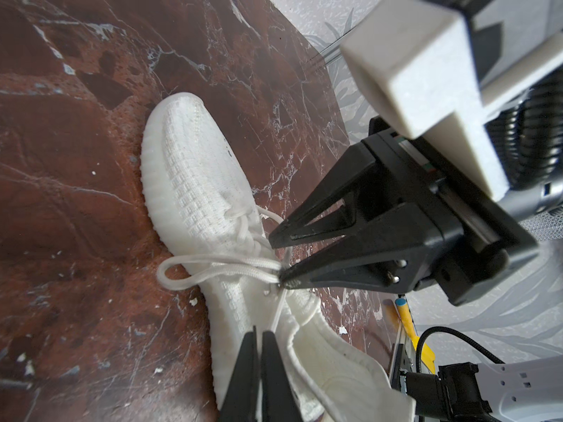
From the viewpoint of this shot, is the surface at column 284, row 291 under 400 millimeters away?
yes

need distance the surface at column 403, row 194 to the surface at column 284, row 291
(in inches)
About 3.3 inches.

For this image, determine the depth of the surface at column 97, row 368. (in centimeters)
It's 11.2 centimeters away.

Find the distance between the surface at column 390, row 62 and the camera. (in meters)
About 0.066 meters.

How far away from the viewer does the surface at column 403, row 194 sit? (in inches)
That's 5.1 inches.

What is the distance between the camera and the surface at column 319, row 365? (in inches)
Maybe 6.1 inches.

